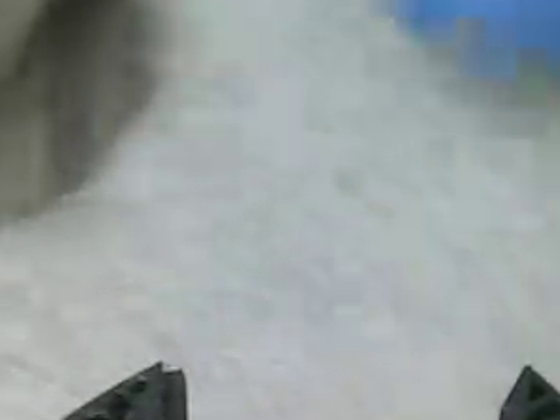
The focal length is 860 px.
<question>Estimate how far from the lens the spot at (54, 54) is. Tell me briefly.</question>
<answer>20.1 cm.</answer>
<question>Estimate how far from the lens the spot at (247, 367) is. Tell me briefly.</question>
<answer>22.7 cm.</answer>
<question>Estimate how far from the lens the spot at (156, 164) is. Tell me briefly.</question>
<answer>20.9 cm.</answer>
<question>Estimate how far from the lens the spot at (249, 369) is. Tell me briefly.</question>
<answer>22.7 cm.</answer>
<question>Estimate how far from the lens the spot at (308, 35) is. Tell me briefly.</question>
<answer>20.2 cm.</answer>
